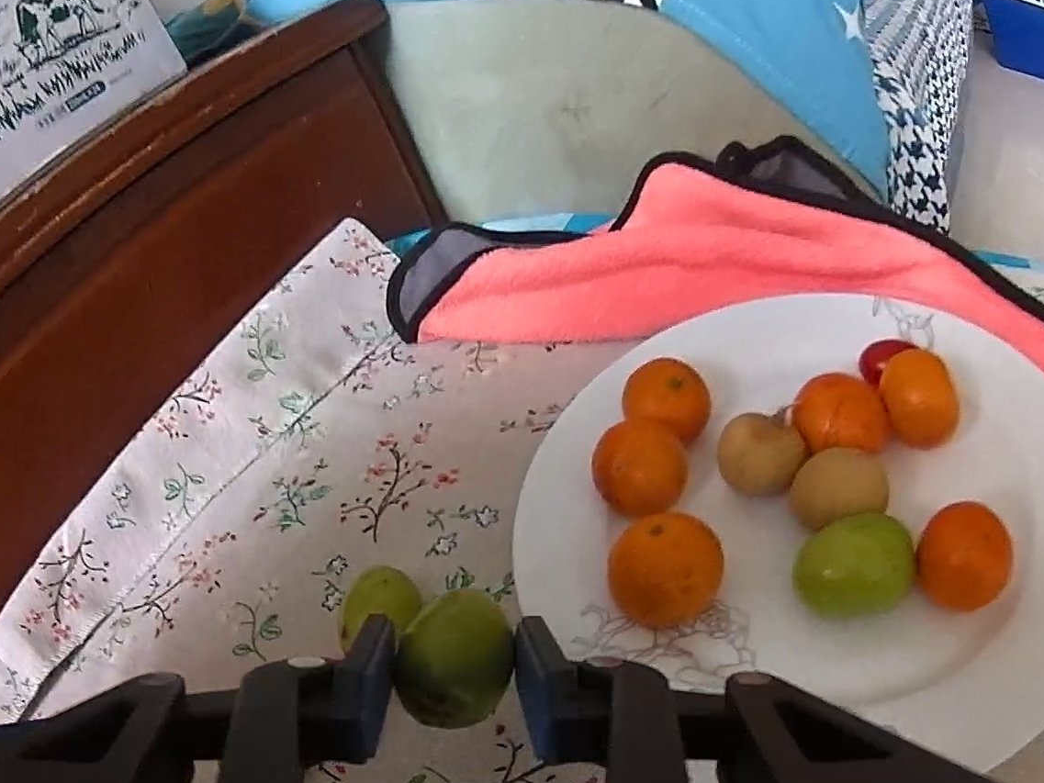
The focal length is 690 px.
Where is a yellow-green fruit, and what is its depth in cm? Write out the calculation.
Position in the image: (380, 593)
Opposite edges: (340, 615), (418, 589)
Span in pixels = sqrt((418 - 340)^2 + (615 - 589)^2) = 82 px
Physical span ≈ 2.7 cm
Distance = focal length * physical span / span in pixels = 690 * 2.7 / 82 = 22.7 cm
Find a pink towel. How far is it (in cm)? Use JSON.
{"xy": [697, 241], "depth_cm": 27.8}
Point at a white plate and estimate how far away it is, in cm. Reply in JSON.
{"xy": [972, 685], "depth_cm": 13.3}
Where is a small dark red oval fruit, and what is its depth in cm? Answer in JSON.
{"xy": [870, 365], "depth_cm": 20.8}
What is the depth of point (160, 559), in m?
0.327
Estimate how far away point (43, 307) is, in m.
0.301
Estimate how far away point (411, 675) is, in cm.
12.2
